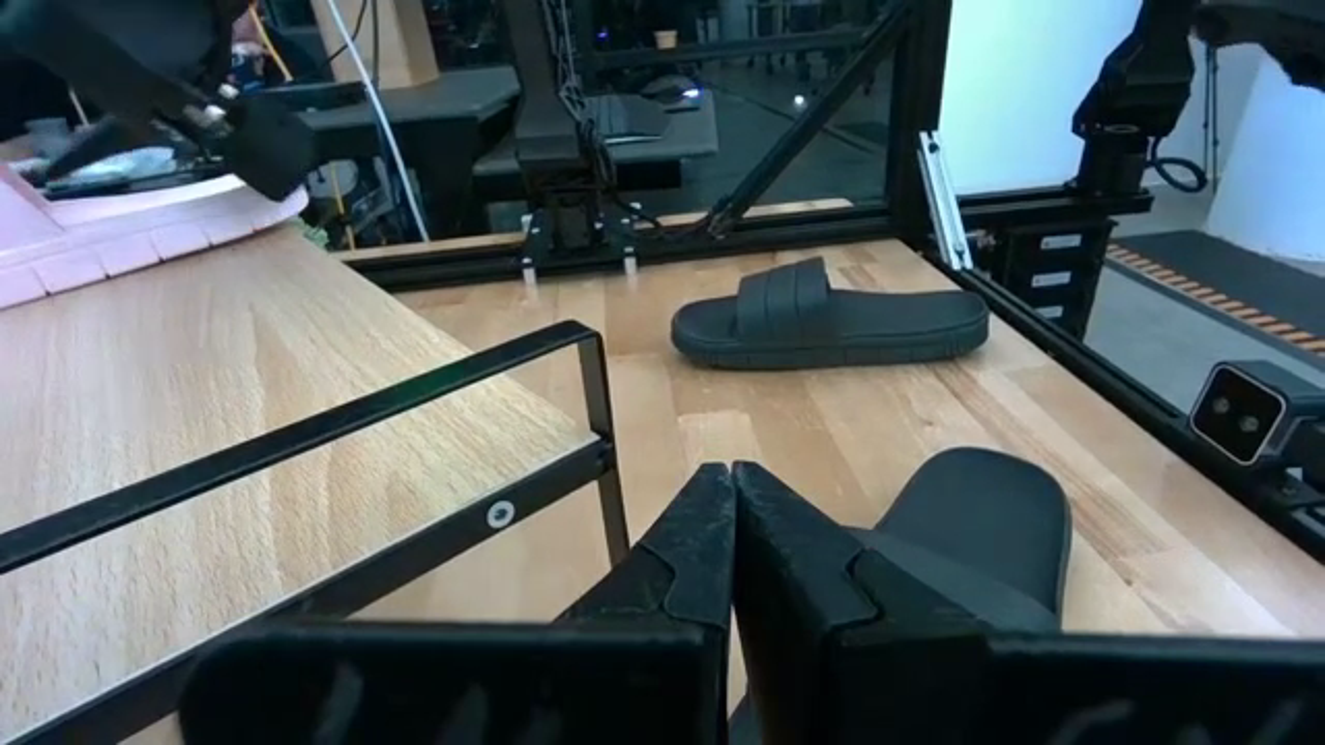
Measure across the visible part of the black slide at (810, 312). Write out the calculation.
Actual size ≈ 23.4 cm
Edges: (674, 320), (984, 304)
Apparent size = √((984 - 674)² + (320 - 304)²) = 310 px
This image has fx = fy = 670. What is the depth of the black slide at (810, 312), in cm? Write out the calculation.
Depth = focal length · actual size / apparent size = 670 · 23.4 / 310 = 50.6 cm
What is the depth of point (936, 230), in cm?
68.3
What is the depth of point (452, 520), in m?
0.16
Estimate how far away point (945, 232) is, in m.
0.67
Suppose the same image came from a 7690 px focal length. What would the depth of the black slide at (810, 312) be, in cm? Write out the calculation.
Depth = focal length · actual size / apparent size = 7690 · 23.4 / 310 = 580.5 cm
